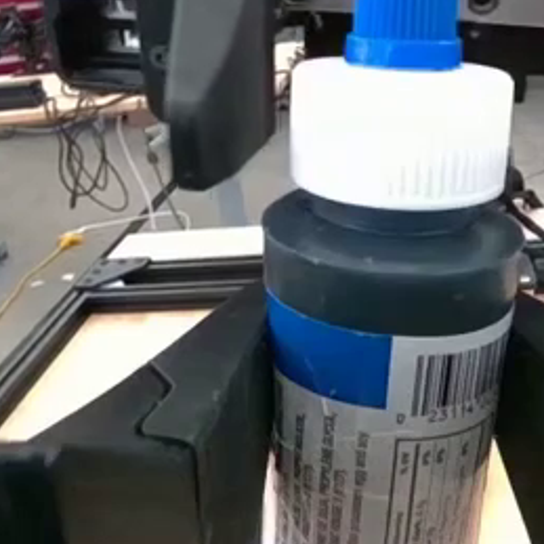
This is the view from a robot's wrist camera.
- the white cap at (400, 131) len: 0.026 m
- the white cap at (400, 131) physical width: 0.016 m
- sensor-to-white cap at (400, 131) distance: 0.077 m
